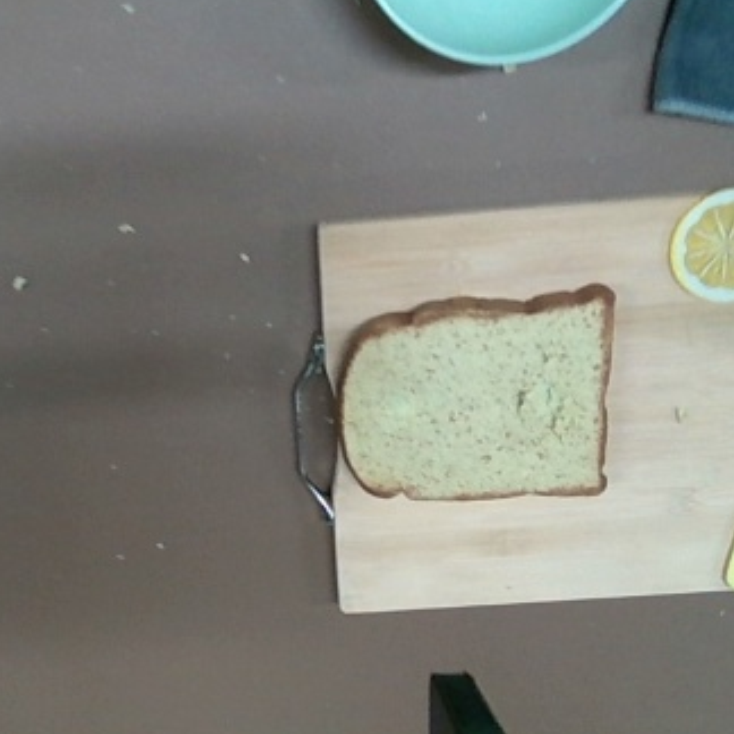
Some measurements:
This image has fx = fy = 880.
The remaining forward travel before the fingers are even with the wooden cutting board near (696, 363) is 308 mm.
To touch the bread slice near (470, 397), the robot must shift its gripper 135 mm right, 12 mm up and 301 mm forward.
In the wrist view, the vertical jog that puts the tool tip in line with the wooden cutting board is 29 mm up.
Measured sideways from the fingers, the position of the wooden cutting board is 259 mm right.
